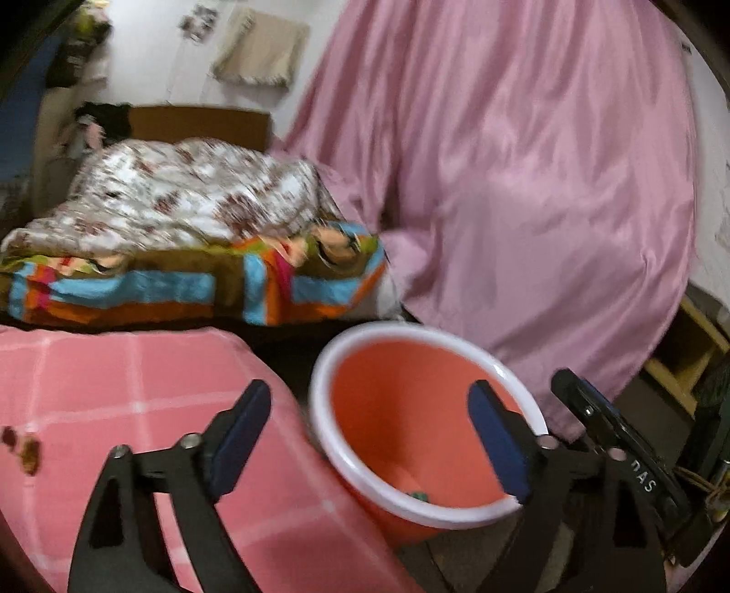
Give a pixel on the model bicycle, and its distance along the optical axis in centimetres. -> no model bicycle in view
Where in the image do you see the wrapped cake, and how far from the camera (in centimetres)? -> not visible
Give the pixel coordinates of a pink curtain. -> (525, 183)
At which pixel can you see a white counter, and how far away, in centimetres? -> not in this picture
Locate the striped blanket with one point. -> (183, 288)
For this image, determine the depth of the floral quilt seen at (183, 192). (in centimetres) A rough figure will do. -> 66
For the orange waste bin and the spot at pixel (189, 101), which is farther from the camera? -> spot at pixel (189, 101)
